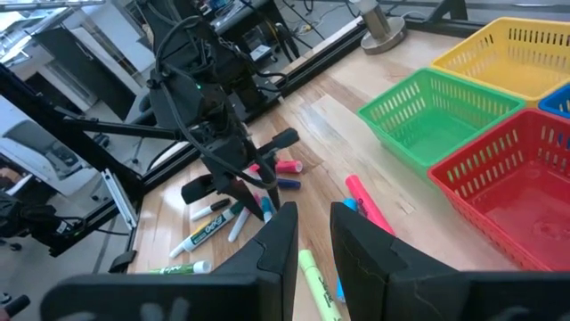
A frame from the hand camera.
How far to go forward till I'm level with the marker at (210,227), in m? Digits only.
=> 0.297
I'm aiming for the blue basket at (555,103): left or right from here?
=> right
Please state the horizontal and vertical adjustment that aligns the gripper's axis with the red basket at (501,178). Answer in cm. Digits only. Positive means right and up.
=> [20.4, -6.0]
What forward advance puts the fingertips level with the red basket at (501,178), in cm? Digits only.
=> 16.6
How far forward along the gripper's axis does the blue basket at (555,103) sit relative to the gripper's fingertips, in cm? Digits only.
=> 16.7
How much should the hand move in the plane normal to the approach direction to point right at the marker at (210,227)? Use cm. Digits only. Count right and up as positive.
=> [-13.1, -20.3]
